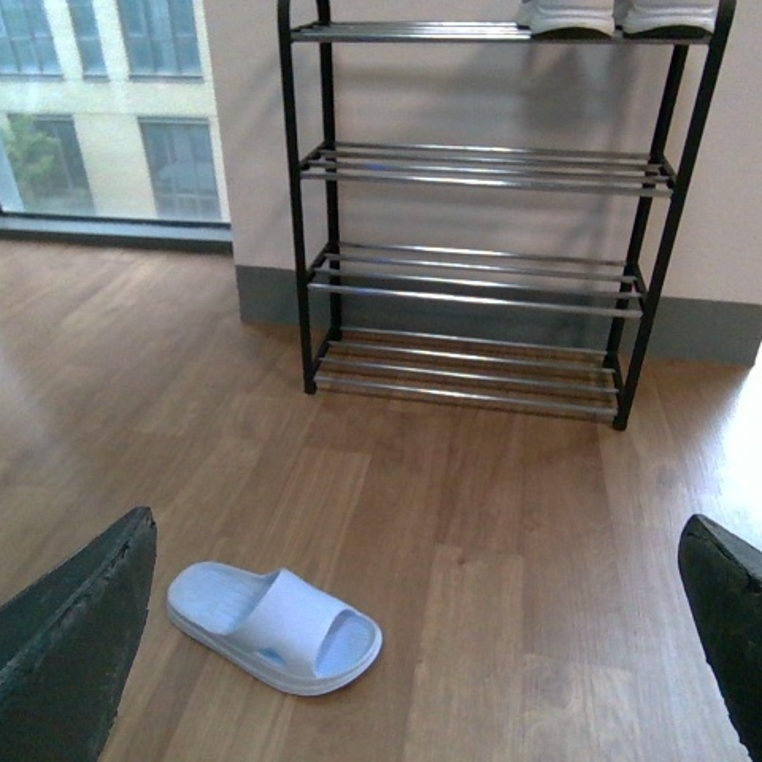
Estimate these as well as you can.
(1) how wide would u say the white slipper located at x=294, y=635 is
A: 152 millimeters
B: 225 millimeters
C: 70 millimeters
D: 103 millimeters
Solution: D
(2) What's the z-distance of the white slipper located at x=294, y=635 from the camera?
A: 634 millimeters
B: 1041 millimeters
Solution: A
(3) Find the distance between the rack located at x=580, y=381 and the camera.
A: 1119 millimeters
B: 2089 millimeters
Solution: A
(4) Measure how far the rack located at x=580, y=381 and the white slipper located at x=294, y=635 are from each other.
A: 711 millimeters
B: 298 millimeters
C: 460 millimeters
D: 1098 millimeters
Solution: A
